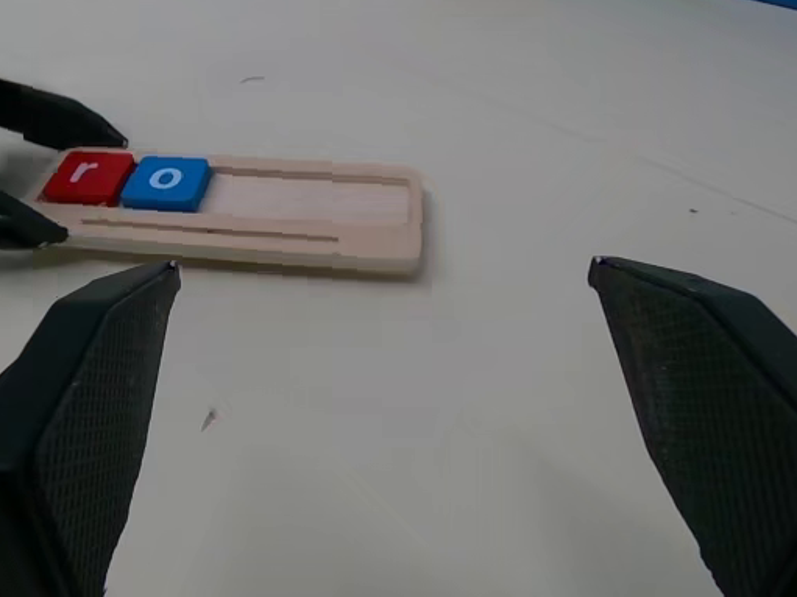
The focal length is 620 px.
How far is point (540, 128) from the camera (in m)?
0.31
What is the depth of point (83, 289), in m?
0.08
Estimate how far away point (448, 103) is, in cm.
33.3
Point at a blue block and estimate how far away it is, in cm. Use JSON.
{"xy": [170, 184], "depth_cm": 26.4}
